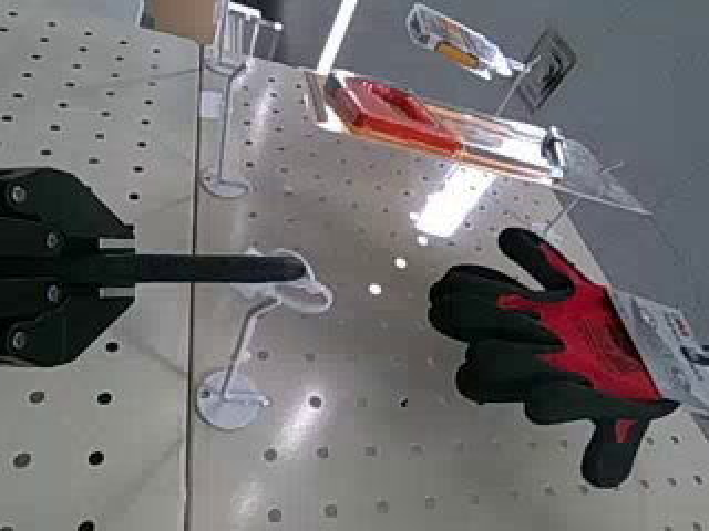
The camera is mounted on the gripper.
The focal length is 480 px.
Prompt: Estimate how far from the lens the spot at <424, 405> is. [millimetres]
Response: ~302 mm

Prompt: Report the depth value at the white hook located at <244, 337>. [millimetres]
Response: ~199 mm

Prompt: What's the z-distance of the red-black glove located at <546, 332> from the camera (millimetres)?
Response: ~245 mm

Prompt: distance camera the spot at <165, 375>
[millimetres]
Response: ~246 mm

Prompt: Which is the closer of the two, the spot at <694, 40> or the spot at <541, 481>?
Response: the spot at <541, 481>

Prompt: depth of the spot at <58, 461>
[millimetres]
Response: ~201 mm

